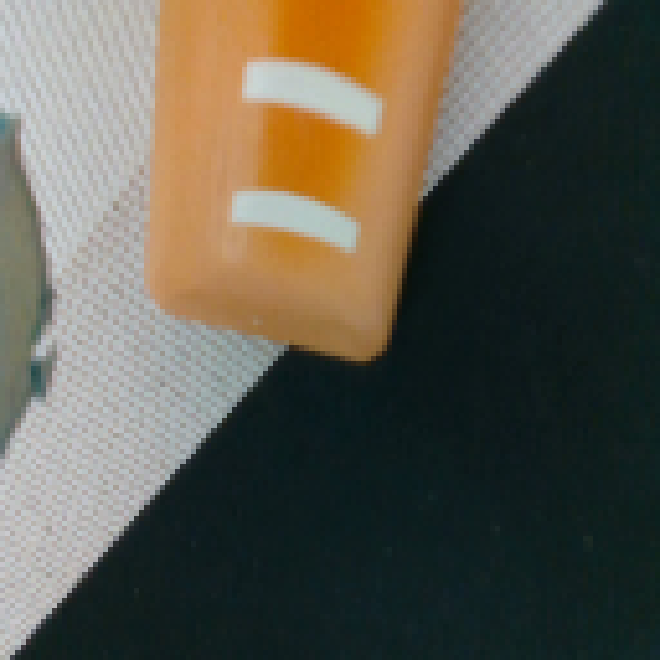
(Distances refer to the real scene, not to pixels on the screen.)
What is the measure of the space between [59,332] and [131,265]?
0.89 inches

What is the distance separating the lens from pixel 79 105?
0.439 ft

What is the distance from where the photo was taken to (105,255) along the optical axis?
144mm

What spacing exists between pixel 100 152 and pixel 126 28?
2.1cm

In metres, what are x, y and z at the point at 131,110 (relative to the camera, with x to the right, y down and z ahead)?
(-0.042, -0.036, 0.134)

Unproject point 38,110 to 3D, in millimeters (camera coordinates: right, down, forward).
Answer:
(-61, -36, 134)

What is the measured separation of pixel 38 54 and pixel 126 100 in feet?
0.061

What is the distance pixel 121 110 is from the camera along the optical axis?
0.134m

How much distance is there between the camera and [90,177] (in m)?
0.139

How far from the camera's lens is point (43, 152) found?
0.137m

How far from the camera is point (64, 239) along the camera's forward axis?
143 millimetres

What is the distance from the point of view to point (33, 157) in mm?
137

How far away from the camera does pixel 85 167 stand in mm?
138

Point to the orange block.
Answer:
(296, 157)
